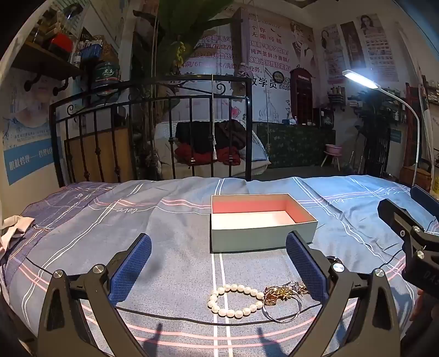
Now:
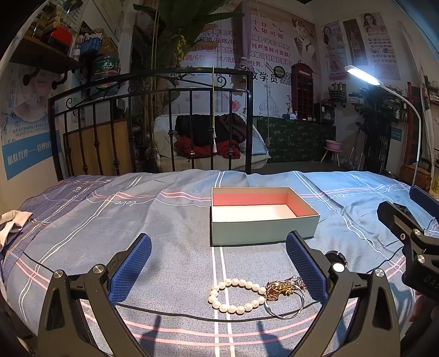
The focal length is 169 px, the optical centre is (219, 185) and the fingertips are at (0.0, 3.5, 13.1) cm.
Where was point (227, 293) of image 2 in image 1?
[226, 298]
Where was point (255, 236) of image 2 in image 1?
[254, 242]
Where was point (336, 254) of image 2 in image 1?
[333, 259]
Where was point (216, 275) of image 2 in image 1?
[215, 281]
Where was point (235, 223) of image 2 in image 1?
[235, 230]
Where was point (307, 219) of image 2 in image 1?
[305, 225]
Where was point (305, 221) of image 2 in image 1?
[304, 227]
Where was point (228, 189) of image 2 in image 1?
[228, 197]
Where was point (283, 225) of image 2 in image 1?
[281, 231]
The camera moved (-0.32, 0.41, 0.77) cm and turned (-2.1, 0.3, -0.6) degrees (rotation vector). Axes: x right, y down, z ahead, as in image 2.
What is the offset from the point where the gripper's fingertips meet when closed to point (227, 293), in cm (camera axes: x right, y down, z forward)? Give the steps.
In image 1: (226, 298)
Lens distortion: too large to triangulate
Estimated depth ≈ 17.7 cm
Right of the camera ≈ 1.0 cm
Down from the camera ≈ 13.4 cm
Offset = (right, down, depth) − fingertips = (1.0, 13.4, 17.7) − (0.0, 3.5, 13.1) = (1.0, 9.9, 4.6) cm
Would the fingertips close on that exact spot? no
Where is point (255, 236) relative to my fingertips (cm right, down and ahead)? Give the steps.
In image 1: (254, 242)
Lens distortion: small
With the camera's turn undone = (254, 242) rotated by (2.1, -0.3, 0.6) degrees = (252, 235)
Shift in x = 252 − 255 = -3 px, too small to triangulate
Estimated depth ≈ 26.6 cm
Right of the camera ≈ 6.0 cm
Down from the camera ≈ 8.4 cm
Offset = (right, down, depth) − fingertips = (6.0, 8.4, 26.6) − (0.0, 3.5, 13.1) = (6.0, 4.9, 13.5) cm
Would the fingertips close on that exact spot? no
